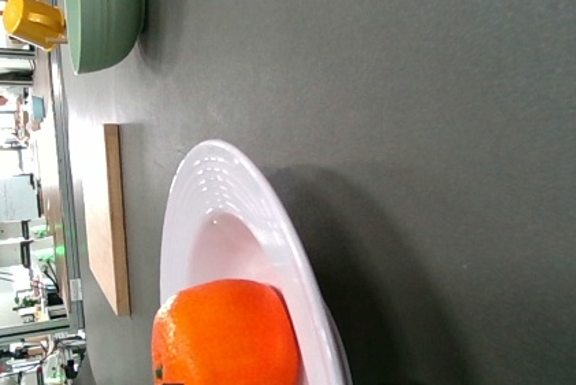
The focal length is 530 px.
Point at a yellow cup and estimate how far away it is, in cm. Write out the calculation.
Position in the image: (32, 21)
Edge pixels: (27, 41), (42, 3)
Apparent span = √((42 − 27)² + (41 − 3)²) = 41 px
True span ≈ 6.5 cm
Distance from the camera = focal length × true span ÷ apparent span = 530 × 6.5 ÷ 41 = 84.0 cm
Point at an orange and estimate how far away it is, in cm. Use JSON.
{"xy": [223, 336], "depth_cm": 19.7}
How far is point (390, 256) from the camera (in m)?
0.175
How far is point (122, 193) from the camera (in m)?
0.634
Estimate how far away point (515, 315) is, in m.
0.132
